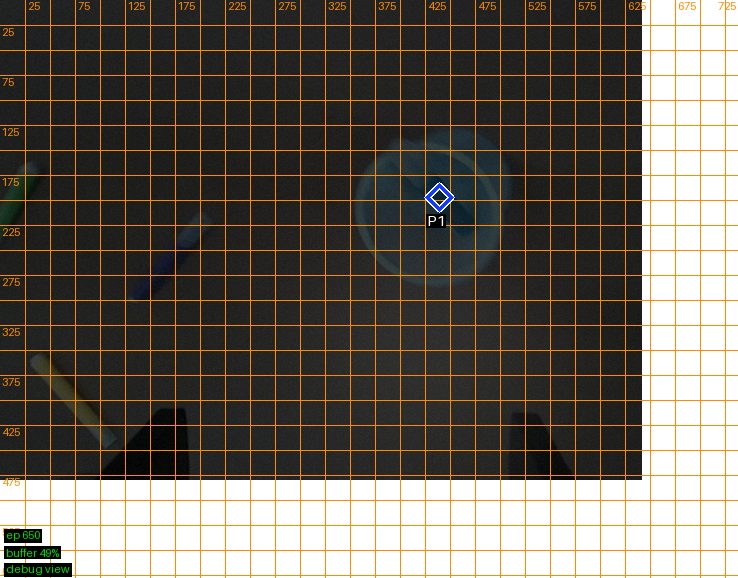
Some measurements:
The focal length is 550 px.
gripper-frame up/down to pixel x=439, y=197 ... 2 inches up.
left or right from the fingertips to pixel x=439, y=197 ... Right.
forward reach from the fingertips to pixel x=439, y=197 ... 8 inches.
